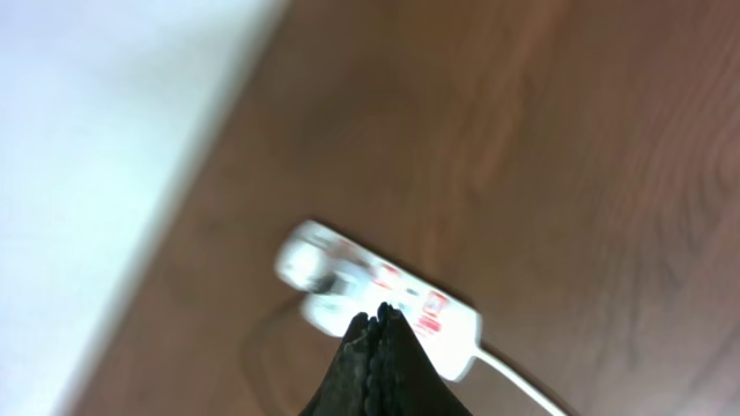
Input: The surface at (171, 86) and the surface at (639, 62): which of them is farther from the lens? Tell me briefly.
Output: The surface at (171, 86), I'd say.
Input: Need depth of the surface at (681, 355) from the camera. Roughly is fine. Tell me briefly.
Output: Around 30 cm.
Input: Where along the depth axis is the surface at (374, 265), counting from the camera? Roughly is fine. Tell me briefly.
Output: About 38 cm.
Input: In terms of depth, which comes first from the camera: the surface at (511, 231) or the surface at (327, 98)? Answer in a sentence.
Output: I'd say the surface at (511, 231).
Input: At what distance from the camera does the surface at (197, 298) appear? Roughly is fine. Tell me briefly.
Output: Close to 47 cm.
Input: need distance the surface at (639, 62) to the surface at (197, 298)
Roughly is fine. Answer in a sentence.
Output: It's about 55 cm.
